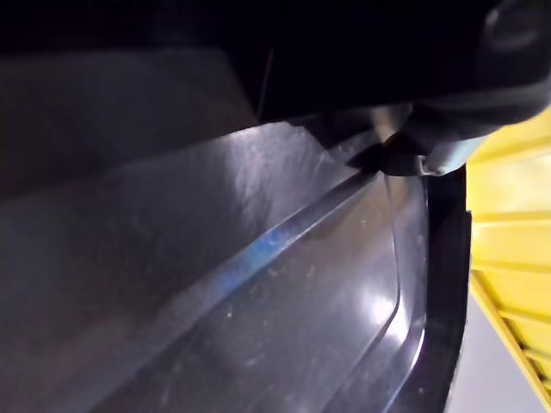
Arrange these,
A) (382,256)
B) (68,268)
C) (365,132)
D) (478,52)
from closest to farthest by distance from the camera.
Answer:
(478,52) < (68,268) < (365,132) < (382,256)

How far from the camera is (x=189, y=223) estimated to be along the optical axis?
62 mm

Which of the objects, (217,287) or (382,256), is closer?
(217,287)

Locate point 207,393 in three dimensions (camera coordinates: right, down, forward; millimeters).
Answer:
(-17, 39, 62)

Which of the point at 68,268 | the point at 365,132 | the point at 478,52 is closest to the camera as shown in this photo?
the point at 478,52

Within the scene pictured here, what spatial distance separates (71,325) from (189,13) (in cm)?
6.3

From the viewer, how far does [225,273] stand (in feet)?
0.21

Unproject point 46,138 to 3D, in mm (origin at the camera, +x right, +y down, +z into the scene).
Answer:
(-50, -18, 57)

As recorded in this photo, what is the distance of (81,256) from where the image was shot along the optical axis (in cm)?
6.2

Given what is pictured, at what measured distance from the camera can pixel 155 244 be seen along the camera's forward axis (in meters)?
0.07

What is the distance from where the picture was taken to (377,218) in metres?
0.13

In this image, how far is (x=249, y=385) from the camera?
0.228 ft

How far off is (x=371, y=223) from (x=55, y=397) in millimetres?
119

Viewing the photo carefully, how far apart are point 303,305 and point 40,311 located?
6.1cm

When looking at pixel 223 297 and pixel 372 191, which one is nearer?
pixel 223 297

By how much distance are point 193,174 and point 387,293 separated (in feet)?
0.39

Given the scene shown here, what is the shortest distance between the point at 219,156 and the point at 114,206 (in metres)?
0.03

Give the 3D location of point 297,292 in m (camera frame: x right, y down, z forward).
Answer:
(0.005, 0.021, 0.080)

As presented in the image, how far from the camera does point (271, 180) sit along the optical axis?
0.238ft

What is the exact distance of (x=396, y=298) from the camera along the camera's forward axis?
0.498ft

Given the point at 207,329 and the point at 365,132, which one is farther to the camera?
the point at 365,132

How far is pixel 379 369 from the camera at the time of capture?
0.13 meters

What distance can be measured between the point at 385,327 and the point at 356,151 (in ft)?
0.32
